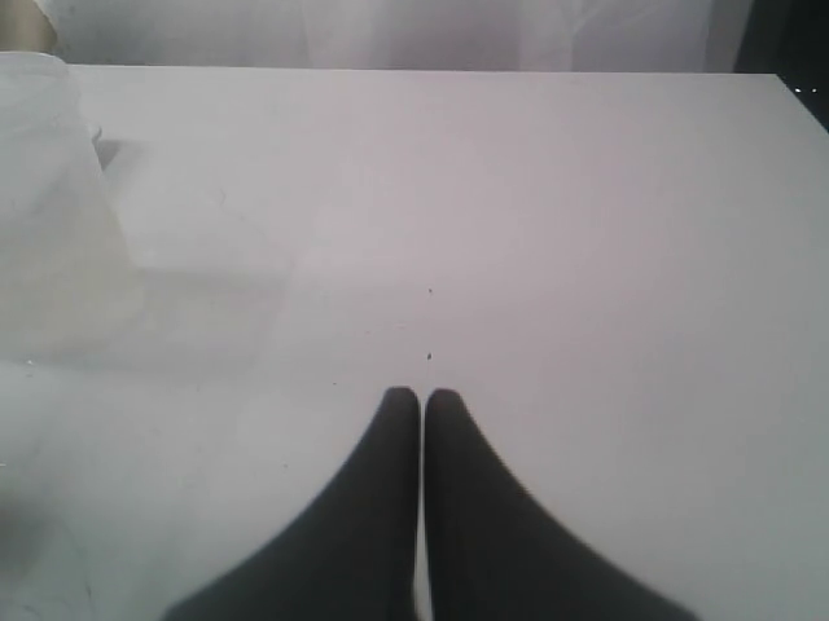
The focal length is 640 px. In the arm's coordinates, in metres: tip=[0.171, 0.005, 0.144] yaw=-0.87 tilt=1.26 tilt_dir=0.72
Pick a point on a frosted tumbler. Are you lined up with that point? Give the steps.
Frosted tumbler: at (70, 290)
Going straight down, the gripper lands: below the image
Error right in the image: about -0.176 m
Error up in the image: about 0.179 m
Image right, in the arm's axes = (cos(yaw), sin(yaw)) = (cos(-0.87), sin(-0.87)) = (0.645, -0.764)
Image up, in the arm's axes = (-sin(yaw), cos(yaw)) = (0.764, 0.645)
Move = error right * image right + error up * image up = -0.176 * (0.645, -0.764) + 0.179 * (0.764, 0.645) = (0.023, 0.250) m
Target = tip + move = (0.171, 0.005) + (0.023, 0.250) = (0.194, 0.255) m
Distance to move = sqrt(0.023^2 + 0.250^2) = 0.251 m
Lined up (within 0.02 m)? 0.251 >= 0.02, so no
